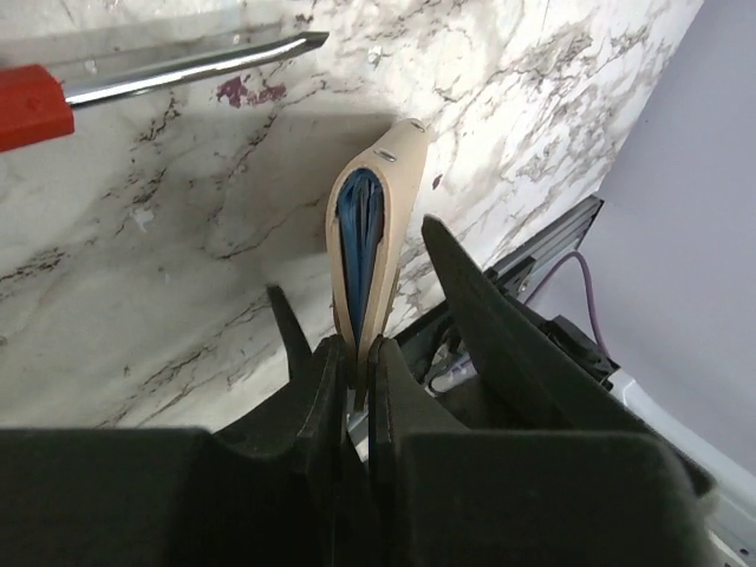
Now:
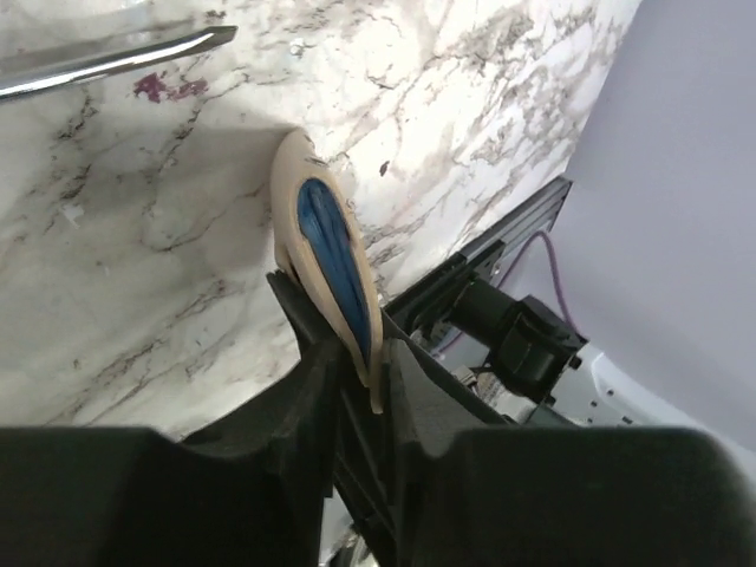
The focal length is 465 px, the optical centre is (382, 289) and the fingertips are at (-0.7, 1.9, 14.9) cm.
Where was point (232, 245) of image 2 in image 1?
[286, 254]
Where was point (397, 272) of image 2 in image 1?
[433, 285]
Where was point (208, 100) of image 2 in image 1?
[285, 107]
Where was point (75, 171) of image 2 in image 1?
[150, 175]
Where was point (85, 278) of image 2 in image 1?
[146, 284]
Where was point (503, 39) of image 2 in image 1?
[563, 56]
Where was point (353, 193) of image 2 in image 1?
[405, 206]
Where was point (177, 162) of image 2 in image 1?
[247, 168]
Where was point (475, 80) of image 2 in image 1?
[531, 96]
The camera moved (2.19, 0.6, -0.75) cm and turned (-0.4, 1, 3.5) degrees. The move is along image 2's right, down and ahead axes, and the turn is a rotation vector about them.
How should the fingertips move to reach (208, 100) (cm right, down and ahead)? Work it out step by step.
Same point in image 1: (285, 107)
Lens distortion: small
With the camera's turn undone = (285, 107) rotated by (0.4, -1, -3.5) degrees = (265, 109)
Disparity in x = 265 - 208 = 57 px
Pixels from centre = 265 - 382 = -117 px
Depth = (focal length * move right - pixels from centre * move ahead) / disparity = (465 * 2.19 - (-117) * (-0.75)) / 57 = (1018.35 - 87.75) / 57 = 930.6 / 57 = 16.3 cm
Right of the camera = (x - centre x) * depth / focal length = (208 - 382) * 16.3 / 465 = -6.1 cm
Down from the camera = (y - centre y) * depth / focal length = (100 - 289) * 16.3 / 465 = -6.6 cm
From the fingertips = (right, down, depth) - fingertips = (-6.1, -6.6, 16.3) - (-0.7, 1.9, 14.9) = (-5.4, -8.5, 1.4) cm
If I closed now, would that point be between the fingertips? no
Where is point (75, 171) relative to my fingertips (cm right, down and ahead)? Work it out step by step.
Same point in image 1: (150, 175)
Lens distortion: small
With the camera's turn undone = (150, 175) rotated by (0.4, -1, -3.5) degrees = (133, 185)
Disparity in x = 133 - 75 = 58 px
Pixels from centre = 133 - 382 = -249 px
Depth = (focal length * move right - pixels from centre * move ahead) / disparity = (465 * 2.19 - (-249) * (-0.75)) / 58 = (1018.35 - 186.75) / 58 = 831.6 / 58 = 14.3 cm
Right of the camera ≈ -9.6 cm
Down from the camera ≈ -3.7 cm
From the fingertips = (right, down, depth) - fingertips = (-9.6, -3.7, 14.3) - (-0.7, 1.9, 14.9) = (-8.9, -5.6, -0.6) cm
If I closed now, would that point be between the fingertips? no
